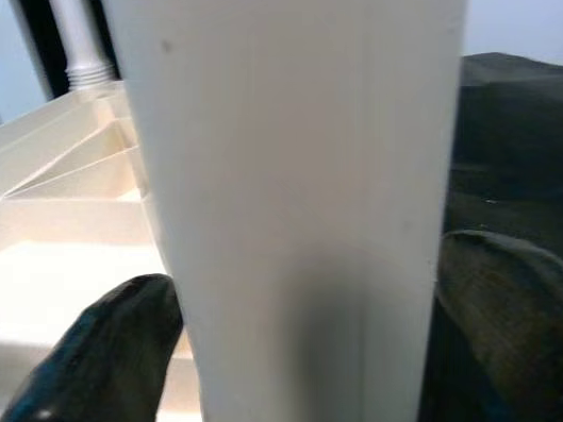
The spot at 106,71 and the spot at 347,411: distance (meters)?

~0.571 metres

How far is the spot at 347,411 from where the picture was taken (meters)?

The spot at 347,411 sits about 0.069 metres away.

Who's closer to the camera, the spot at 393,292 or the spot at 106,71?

That would be the spot at 393,292.

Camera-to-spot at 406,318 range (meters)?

It's about 0.072 metres away.

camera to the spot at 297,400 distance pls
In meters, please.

That's 0.067 metres.

